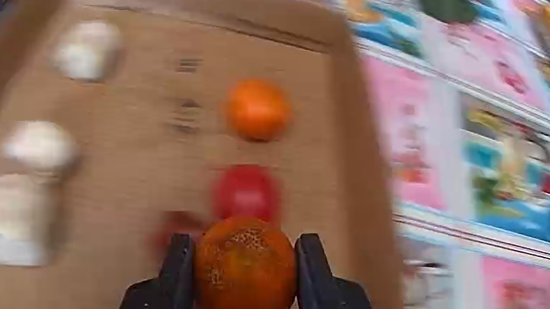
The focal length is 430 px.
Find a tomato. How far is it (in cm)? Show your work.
Position in the image: (245, 188)
Opposite edges: (213, 190), (278, 194)
Apparent size = sqrt((278 - 213)**2 + (194 - 190)**2) = 65 px
True size ~ 2.8 cm
Distance = focal length * true size / apparent size = 430 * 2.8 / 65 = 18.5 cm
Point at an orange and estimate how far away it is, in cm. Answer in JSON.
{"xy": [245, 279], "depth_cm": 10.5}
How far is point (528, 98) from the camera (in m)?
0.35
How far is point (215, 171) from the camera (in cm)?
21.2
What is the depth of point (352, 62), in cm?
25.6
